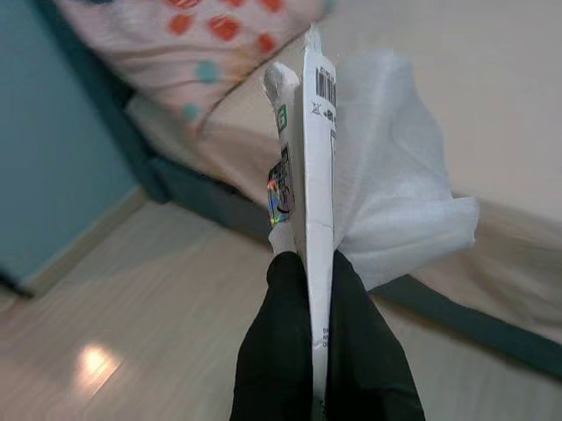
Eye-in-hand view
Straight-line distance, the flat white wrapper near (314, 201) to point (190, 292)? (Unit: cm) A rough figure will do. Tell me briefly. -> Best guess: 92 cm.
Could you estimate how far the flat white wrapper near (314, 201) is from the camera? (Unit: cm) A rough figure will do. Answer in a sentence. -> The flat white wrapper near (314, 201) sits about 8 cm away.
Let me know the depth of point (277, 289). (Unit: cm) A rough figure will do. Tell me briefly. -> Roughly 7 cm from the viewpoint.
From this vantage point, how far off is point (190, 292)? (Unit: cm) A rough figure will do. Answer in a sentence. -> The depth is 94 cm.
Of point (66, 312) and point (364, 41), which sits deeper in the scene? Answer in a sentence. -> It would be point (66, 312).
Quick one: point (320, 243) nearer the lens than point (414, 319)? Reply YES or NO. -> YES
